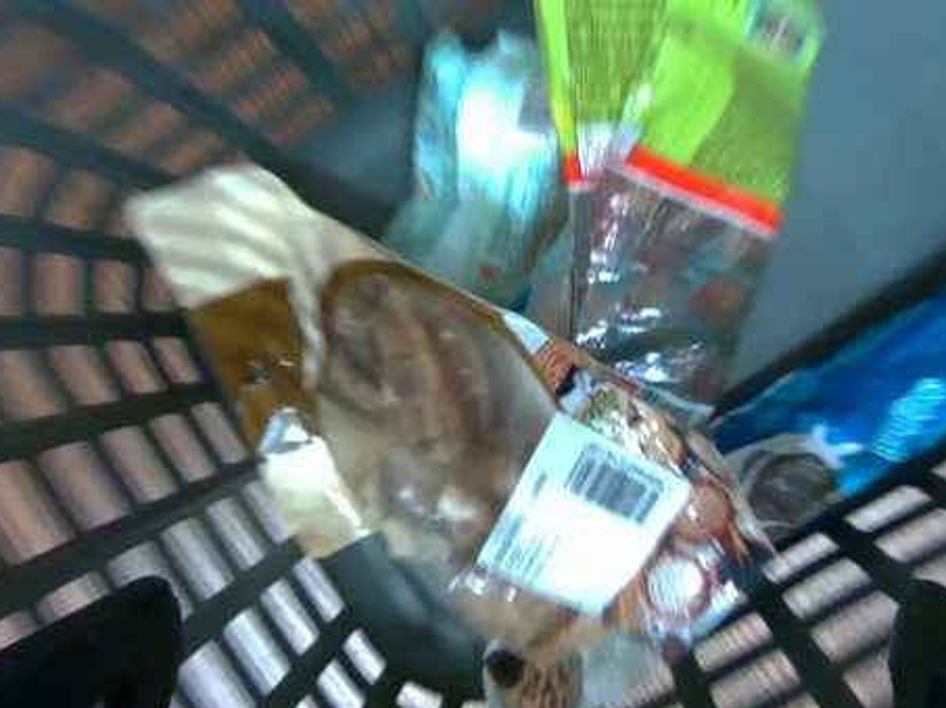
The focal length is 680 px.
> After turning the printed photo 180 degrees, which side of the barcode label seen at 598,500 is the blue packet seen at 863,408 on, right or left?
Left
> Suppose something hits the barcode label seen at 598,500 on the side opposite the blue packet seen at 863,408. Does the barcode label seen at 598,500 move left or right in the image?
Right
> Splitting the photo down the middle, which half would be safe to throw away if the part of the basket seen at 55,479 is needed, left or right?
Right
